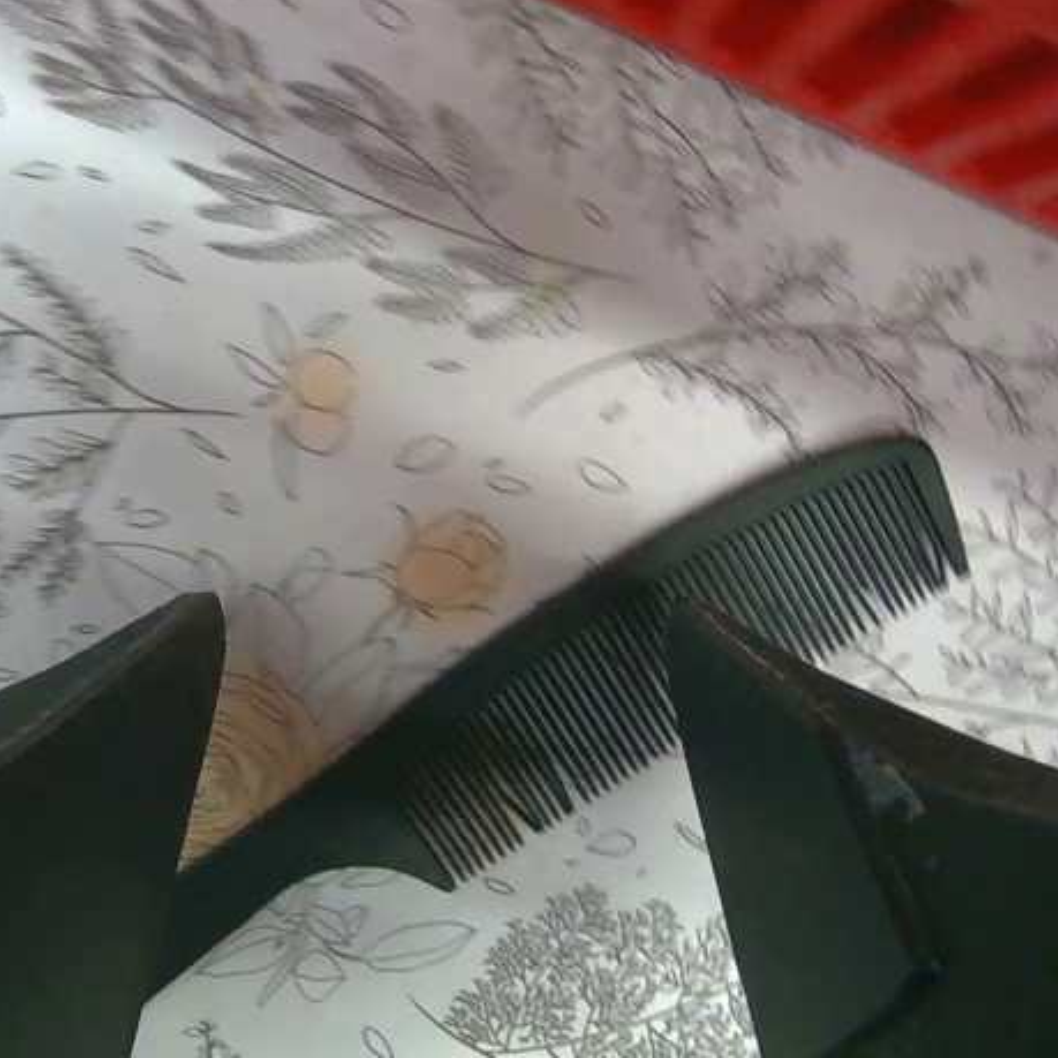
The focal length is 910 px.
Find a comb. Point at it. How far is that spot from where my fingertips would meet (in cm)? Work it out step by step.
Where the fingertips would meet: at (444, 622), depth ≈ 14.9 cm
Comb: at (835, 545), depth ≈ 16.1 cm
Ahead = object depth - fingertip depth = 16.1 - 14.9 = 1.2 cm
Right of the fingertips ≈ 7.0 cm
Down from the fingertips ≈ -1.2 cm
Total distance = sqrt(ahead^2 + right^2 + down^2) = sqrt(1.2^2 + 7.0^2 + (-1.2)^2) = 7.2 cm
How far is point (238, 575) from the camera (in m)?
0.155
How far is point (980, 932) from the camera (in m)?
0.063
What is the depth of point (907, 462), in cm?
15.8
